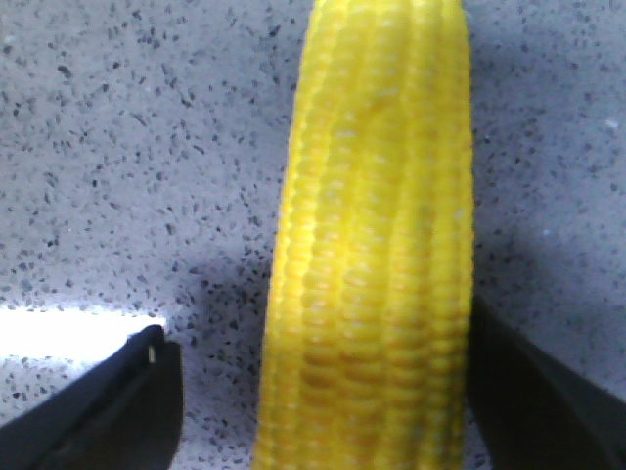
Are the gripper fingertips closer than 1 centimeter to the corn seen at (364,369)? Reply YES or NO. NO
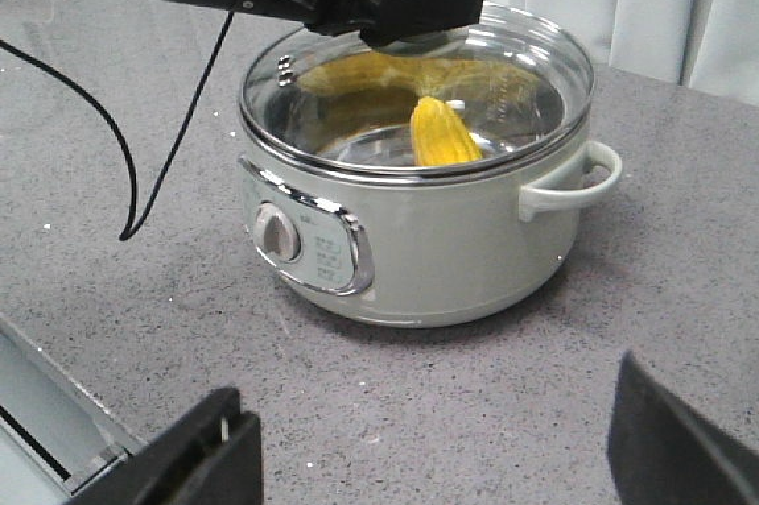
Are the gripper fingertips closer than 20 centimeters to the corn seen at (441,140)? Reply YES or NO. NO
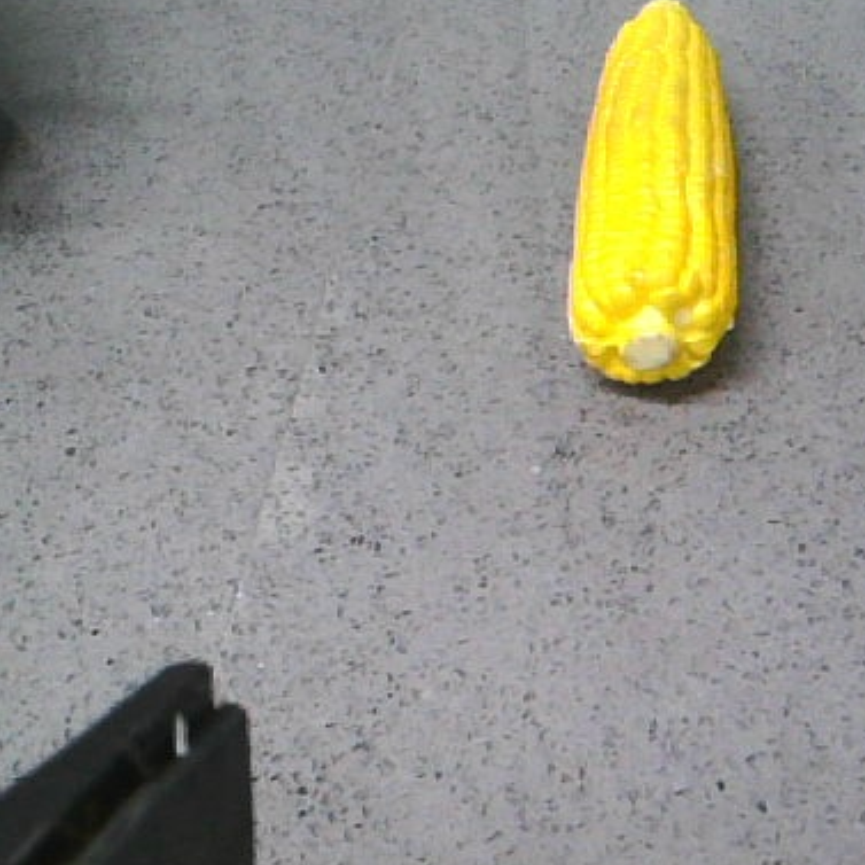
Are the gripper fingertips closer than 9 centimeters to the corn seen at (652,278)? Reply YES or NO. NO
